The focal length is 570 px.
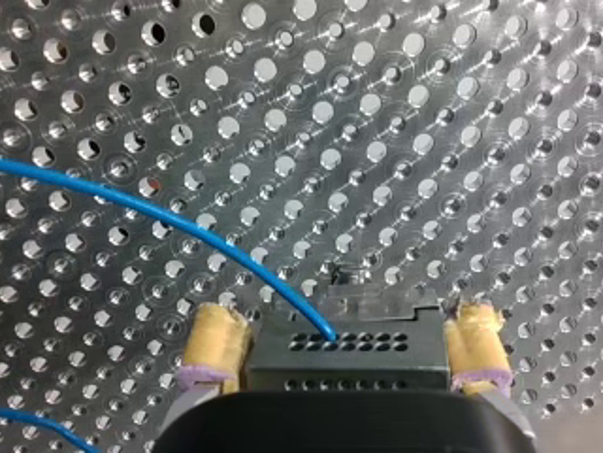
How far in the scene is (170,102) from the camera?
23.3 cm

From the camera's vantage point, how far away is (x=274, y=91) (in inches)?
9.02

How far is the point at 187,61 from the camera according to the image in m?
0.23

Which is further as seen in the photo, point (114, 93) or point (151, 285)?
point (151, 285)

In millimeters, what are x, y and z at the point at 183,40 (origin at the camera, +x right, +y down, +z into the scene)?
(-45, -71, 224)

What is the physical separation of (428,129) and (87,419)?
22.0 centimetres

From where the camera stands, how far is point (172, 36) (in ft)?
0.73

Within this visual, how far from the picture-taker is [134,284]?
0.865 feet

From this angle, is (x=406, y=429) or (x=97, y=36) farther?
(x=97, y=36)

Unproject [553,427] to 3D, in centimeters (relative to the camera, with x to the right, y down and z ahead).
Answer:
(13.1, 10.5, 28.7)

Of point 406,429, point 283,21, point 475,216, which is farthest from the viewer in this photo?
point 475,216

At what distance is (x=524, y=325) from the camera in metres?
0.27

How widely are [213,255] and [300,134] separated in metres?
0.07

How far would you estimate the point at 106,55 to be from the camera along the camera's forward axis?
0.23m

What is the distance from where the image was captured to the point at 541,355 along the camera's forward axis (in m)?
0.27

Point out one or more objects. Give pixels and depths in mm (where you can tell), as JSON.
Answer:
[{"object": "black connector", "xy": [342, 363]}, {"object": "perforated bench", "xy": [549, 142], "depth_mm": 231}, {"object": "blue cable", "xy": [172, 221]}]

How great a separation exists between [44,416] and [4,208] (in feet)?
0.36

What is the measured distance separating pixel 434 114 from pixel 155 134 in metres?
0.11
